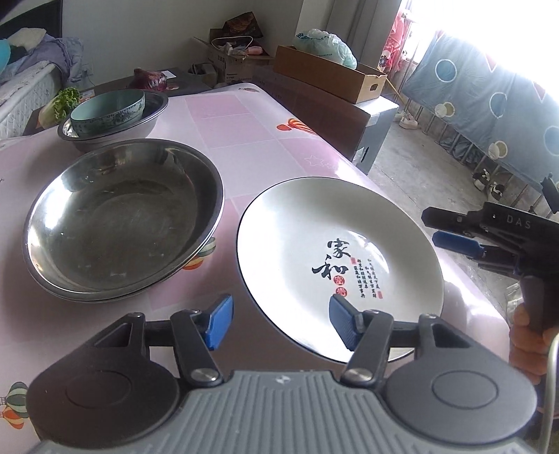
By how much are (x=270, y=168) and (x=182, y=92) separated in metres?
0.464

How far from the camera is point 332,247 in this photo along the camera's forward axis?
235mm

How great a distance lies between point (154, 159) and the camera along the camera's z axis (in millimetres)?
245

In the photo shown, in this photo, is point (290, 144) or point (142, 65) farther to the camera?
point (142, 65)

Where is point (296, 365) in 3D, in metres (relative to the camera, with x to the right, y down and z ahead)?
(0.010, 0.088, 0.167)

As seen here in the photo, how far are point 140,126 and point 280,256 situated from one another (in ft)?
0.760

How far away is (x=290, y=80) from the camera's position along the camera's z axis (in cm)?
87.3

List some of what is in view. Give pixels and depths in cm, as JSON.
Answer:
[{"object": "table", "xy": [245, 147], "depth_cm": 32.9}, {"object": "steel bowl", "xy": [119, 217], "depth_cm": 21.6}]

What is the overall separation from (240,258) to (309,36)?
1061 millimetres

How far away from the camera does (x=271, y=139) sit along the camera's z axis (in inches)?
13.85

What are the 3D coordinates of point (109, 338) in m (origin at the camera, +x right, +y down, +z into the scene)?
(-0.058, 0.034, 0.070)

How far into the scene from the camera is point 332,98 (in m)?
0.816

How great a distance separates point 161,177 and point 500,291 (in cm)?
143.7

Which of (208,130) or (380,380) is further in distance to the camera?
(208,130)

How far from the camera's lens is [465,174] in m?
1.675

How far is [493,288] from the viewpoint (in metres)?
0.936

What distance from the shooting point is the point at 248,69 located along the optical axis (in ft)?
4.336

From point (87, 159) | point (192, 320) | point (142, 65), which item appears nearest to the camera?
point (192, 320)
